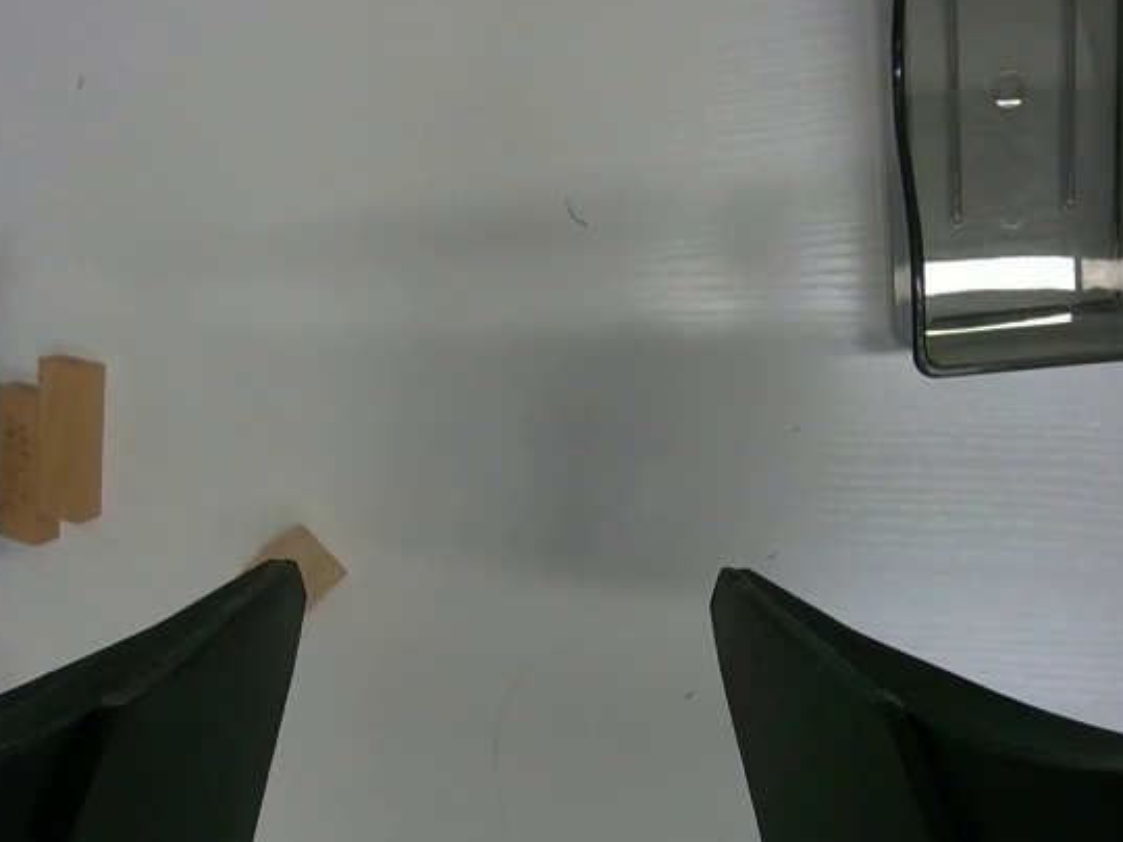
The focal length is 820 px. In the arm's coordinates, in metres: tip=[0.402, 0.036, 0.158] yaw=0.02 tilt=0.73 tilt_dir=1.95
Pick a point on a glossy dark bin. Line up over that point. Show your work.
Glossy dark bin: pixel (1022, 165)
Going straight down, the gripper lands at: (638, 444)
Error right in the image ~ 0.119 m
Error up in the image ~ 0.095 m
Image right, in the arm's axes = (cos(yaw), sin(yaw)) = (cos(0.02), sin(0.02)) = (1.000, 0.020)
Image up, in the arm's axes = (-sin(yaw), cos(yaw)) = (-0.020, 1.000)
Move = error right * image right + error up * image up = 0.119 * (1.000, 0.020) + 0.095 * (-0.020, 1.000) = (0.117, 0.097) m
New position = tip + move = (0.402, 0.036) + (0.117, 0.097) = (0.519, 0.133) m
Length of the move = sqrt(0.117**2 + 0.097**2) = 0.152 m
Already lined up (within 0.02 m)? 0.152 >= 0.02, so no
